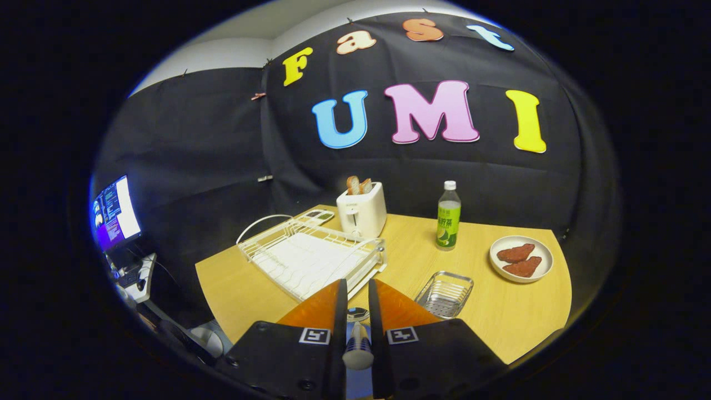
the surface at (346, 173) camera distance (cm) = 87.8
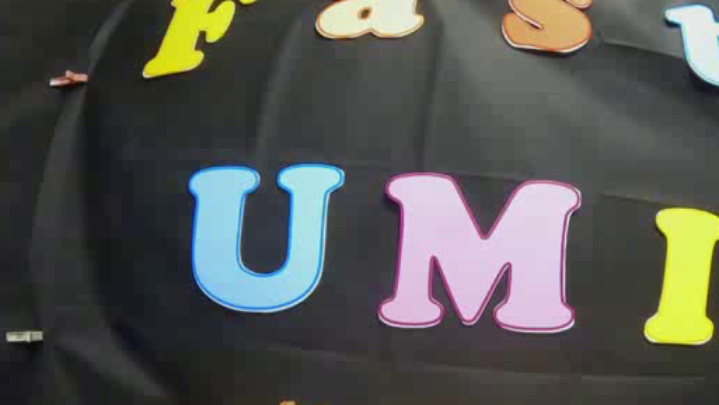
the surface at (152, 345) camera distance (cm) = 88.1
